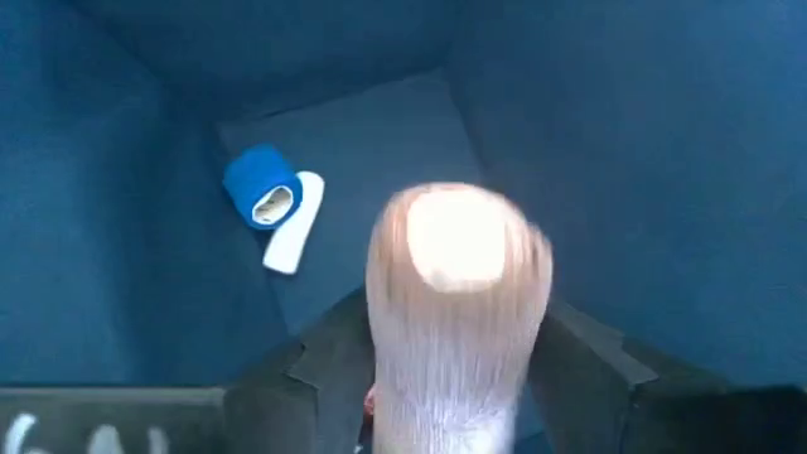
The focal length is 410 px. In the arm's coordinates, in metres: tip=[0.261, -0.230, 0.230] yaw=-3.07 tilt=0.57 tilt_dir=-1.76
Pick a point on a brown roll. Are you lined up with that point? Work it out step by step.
Brown roll: at (457, 252)
Spot straight below the gripper: (445, 299)
Offset right in the picture ~ -0.006 m (as if seen from straight overhead; perspective puts the point's pixel right of the landing spot)
Offset up in the picture ~ 0.008 m
Picture right, in the arm's axes = (cos(yaw), sin(yaw)) = (cos(-3.07), sin(-3.07)) = (-0.997, -0.072)
Picture up, in the arm's axes = (-sin(yaw), cos(yaw)) = (0.072, -0.997)
Move = offset right * picture right + offset up * picture up = -0.006 * (-0.997, -0.072) + 0.008 * (0.072, -0.997) = (0.007, -0.008) m
New position = tip + move = (0.261, -0.230) + (0.007, -0.008) = (0.268, -0.238) m
Length of the move = sqrt(0.007**2 + (-0.008)**2) = 0.011 m
Lined up (within 0.02 m)? 0.011 < 0.02, so yes
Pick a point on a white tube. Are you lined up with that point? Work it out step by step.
White tube: at (293, 240)
Spot straight below the gripper: (445, 299)
Offset right in the picture ~ -0.062 m
Offset up in the picture ~ 0.046 m
Picture right, in the arm's axes = (cos(yaw), sin(yaw)) = (cos(-3.07), sin(-3.07)) = (-0.997, -0.072)
Picture up, in the arm's axes = (-sin(yaw), cos(yaw)) = (0.072, -0.997)
Move = offset right * picture right + offset up * picture up = -0.062 * (-0.997, -0.072) + 0.046 * (0.072, -0.997) = (0.065, -0.041) m
New position = tip + move = (0.261, -0.230) + (0.065, -0.041) = (0.326, -0.271) m
Length of the move = sqrt(0.065**2 + (-0.041)**2) = 0.077 m
Lined up (within 0.02 m)? 0.077 >= 0.02, so no
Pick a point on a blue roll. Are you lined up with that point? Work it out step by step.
Blue roll: at (257, 189)
Spot straight below the gripper: (445, 299)
Offset right in the picture ~ -0.085 m
Offset up in the picture ~ 0.076 m
Picture right, in the arm's axes = (cos(yaw), sin(yaw)) = (cos(-3.07), sin(-3.07)) = (-0.997, -0.072)
Picture up, in the arm's axes = (-sin(yaw), cos(yaw)) = (0.072, -0.997)
Move = offset right * picture right + offset up * picture up = -0.085 * (-0.997, -0.072) + 0.076 * (0.072, -0.997) = (0.090, -0.070) m
New position = tip + move = (0.261, -0.230) + (0.090, -0.070) = (0.351, -0.300) m
Length of the move = sqrt(0.090**2 + (-0.070)**2) = 0.114 m
Lined up (within 0.02 m)? 0.114 >= 0.02, so no
